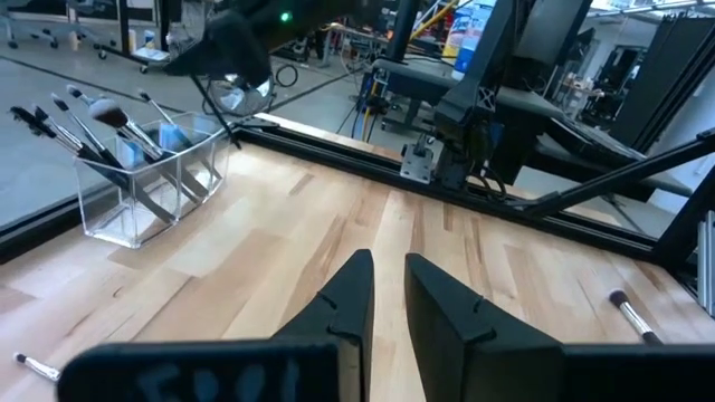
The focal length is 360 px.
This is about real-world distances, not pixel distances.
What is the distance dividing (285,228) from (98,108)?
0.209m

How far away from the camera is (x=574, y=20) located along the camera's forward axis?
683 mm

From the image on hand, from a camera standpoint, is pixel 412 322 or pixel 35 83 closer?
pixel 412 322

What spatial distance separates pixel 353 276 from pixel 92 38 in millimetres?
4745

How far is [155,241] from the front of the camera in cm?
34.6

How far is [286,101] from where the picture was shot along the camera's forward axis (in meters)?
3.621

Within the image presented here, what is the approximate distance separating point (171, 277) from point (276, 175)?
9.51 inches

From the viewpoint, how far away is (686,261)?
553mm

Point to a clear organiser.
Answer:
[152, 183]

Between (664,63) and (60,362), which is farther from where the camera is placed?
(664,63)

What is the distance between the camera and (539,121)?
81.0cm

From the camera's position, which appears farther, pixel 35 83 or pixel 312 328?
pixel 35 83

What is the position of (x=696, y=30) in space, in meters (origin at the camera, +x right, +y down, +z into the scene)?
(2.818, -1.455, 3.015)

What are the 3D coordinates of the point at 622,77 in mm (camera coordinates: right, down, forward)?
(2889, -1394, 3943)

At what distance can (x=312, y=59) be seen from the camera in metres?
4.812

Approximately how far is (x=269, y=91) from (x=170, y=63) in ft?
9.363

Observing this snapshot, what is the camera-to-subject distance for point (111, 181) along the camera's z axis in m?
0.321

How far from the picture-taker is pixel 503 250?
0.489 metres
